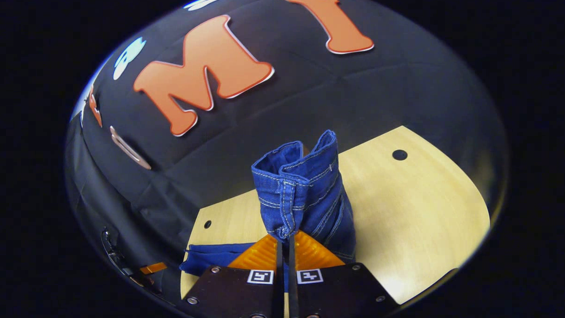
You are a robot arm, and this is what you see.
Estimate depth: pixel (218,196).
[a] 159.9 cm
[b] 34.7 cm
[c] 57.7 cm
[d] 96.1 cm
c
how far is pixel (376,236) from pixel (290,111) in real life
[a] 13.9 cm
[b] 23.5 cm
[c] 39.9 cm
c
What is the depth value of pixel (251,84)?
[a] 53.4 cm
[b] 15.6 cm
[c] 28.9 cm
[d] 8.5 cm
c
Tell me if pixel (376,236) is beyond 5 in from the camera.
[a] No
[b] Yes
b
